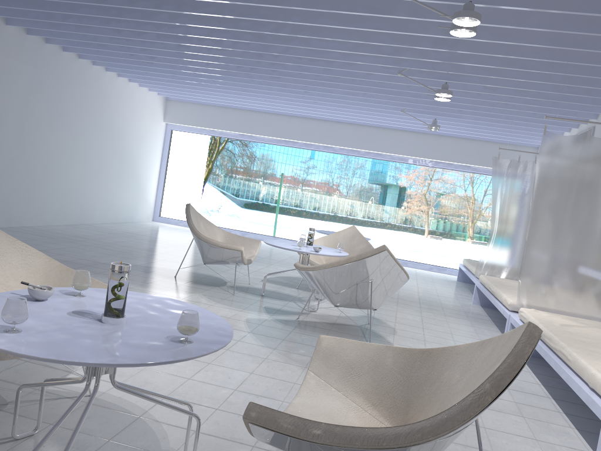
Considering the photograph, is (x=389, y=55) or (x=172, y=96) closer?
(x=389, y=55)

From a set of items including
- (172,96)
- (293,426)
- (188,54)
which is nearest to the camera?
(293,426)

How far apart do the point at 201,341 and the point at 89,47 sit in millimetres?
6301

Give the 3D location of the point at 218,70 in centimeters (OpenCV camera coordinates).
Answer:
(-112, -212, 714)

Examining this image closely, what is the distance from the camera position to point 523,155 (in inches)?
355

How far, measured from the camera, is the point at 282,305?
4.72 m

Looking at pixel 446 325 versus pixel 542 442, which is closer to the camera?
pixel 542 442

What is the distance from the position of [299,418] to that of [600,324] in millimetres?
3520

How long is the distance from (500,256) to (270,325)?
12.3 ft

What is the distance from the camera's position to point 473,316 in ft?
18.6

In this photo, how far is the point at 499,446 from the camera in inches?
96.5

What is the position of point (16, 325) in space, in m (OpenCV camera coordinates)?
(-0.80, 0.28, 1.47)

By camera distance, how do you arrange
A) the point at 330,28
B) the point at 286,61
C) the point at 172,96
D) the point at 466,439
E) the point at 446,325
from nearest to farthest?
the point at 466,439, the point at 330,28, the point at 446,325, the point at 286,61, the point at 172,96

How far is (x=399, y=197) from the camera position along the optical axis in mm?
11218

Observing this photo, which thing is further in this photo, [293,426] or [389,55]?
[389,55]

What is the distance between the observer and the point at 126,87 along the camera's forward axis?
8.90 metres

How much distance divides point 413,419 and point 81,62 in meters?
7.54

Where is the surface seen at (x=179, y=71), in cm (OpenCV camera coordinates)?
(-177, -225, 763)

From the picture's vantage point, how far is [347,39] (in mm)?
4691

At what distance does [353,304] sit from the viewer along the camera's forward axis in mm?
4012

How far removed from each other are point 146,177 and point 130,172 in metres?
0.62

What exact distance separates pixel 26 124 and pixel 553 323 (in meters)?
6.53

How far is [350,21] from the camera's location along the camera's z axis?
433cm
